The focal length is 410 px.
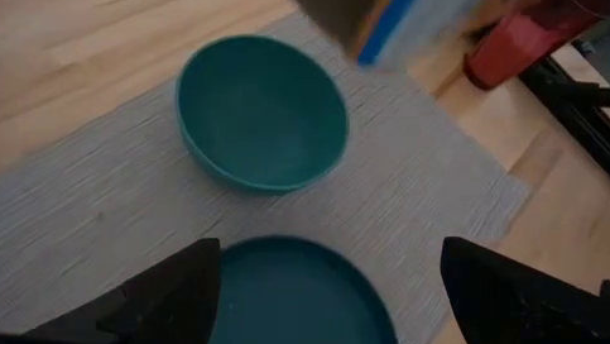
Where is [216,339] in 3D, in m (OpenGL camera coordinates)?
(-0.068, -0.129, -0.309)

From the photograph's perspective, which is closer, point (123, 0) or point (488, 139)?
point (123, 0)

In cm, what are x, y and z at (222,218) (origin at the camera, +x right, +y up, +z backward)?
(-7.3, -4.1, -36.0)

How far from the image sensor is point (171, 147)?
1.212ft

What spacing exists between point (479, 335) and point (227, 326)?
0.862ft

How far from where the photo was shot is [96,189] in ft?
1.081

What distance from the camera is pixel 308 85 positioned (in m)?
0.379

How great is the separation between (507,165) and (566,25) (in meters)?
0.176

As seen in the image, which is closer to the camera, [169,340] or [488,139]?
[169,340]

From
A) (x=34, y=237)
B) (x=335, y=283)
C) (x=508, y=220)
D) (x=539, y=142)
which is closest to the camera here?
(x=34, y=237)

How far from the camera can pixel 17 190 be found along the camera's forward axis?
0.307 meters

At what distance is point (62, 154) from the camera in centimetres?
33.0

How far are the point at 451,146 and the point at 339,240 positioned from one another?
21.5cm

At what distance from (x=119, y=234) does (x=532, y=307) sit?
315 millimetres

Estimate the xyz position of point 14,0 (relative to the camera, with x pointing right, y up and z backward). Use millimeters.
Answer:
(-264, 155, -370)

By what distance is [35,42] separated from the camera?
0.361 metres

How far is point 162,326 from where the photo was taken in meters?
0.069

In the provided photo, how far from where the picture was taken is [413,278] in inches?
16.25

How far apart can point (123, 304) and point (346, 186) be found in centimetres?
36.9

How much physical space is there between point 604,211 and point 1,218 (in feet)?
2.318

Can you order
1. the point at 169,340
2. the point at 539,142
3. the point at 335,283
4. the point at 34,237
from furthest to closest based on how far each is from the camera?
the point at 539,142 → the point at 335,283 → the point at 34,237 → the point at 169,340

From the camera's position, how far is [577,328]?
0.062m

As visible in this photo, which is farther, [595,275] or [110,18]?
[595,275]
